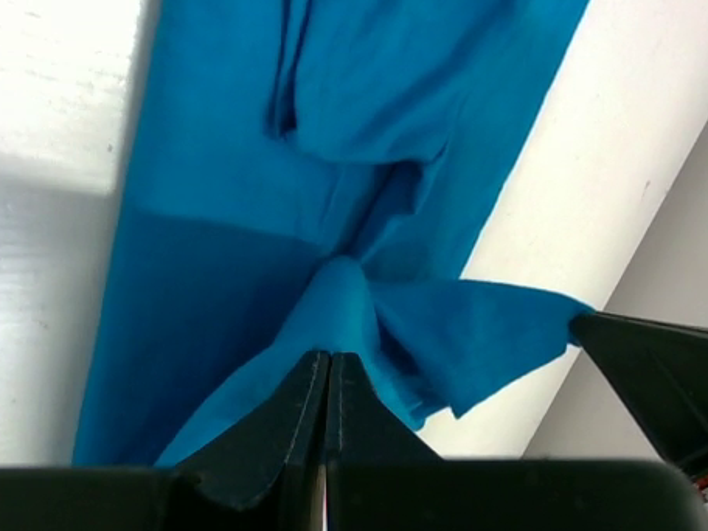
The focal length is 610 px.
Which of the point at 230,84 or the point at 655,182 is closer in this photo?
the point at 230,84

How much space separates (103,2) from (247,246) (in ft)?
0.304

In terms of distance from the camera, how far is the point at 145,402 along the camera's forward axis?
0.218 m

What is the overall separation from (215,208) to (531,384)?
539 mm

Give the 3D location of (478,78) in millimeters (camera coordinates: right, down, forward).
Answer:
(56, -83, 275)

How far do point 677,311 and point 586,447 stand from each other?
221 mm

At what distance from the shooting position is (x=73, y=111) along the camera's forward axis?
0.518 ft

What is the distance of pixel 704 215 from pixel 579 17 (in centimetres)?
51.9

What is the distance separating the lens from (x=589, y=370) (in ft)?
2.678

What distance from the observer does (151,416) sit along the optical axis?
8.80 inches

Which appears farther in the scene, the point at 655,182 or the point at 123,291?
the point at 655,182

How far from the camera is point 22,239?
0.163 metres

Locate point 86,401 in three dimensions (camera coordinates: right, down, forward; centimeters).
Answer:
(-9.0, 4.6, 20.1)

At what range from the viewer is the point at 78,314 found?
0.187 meters

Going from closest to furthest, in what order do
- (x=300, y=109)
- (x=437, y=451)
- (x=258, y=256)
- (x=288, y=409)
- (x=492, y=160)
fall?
(x=288, y=409) → (x=300, y=109) → (x=258, y=256) → (x=492, y=160) → (x=437, y=451)

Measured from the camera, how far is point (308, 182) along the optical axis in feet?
0.744

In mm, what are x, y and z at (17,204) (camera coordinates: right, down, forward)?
(-87, -16, 158)

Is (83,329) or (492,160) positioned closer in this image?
(83,329)

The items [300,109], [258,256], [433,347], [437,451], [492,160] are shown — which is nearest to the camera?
[300,109]

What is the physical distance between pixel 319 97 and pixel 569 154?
0.266 m

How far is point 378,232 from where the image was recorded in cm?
27.0

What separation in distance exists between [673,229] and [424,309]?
2.034 ft

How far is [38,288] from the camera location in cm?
17.2
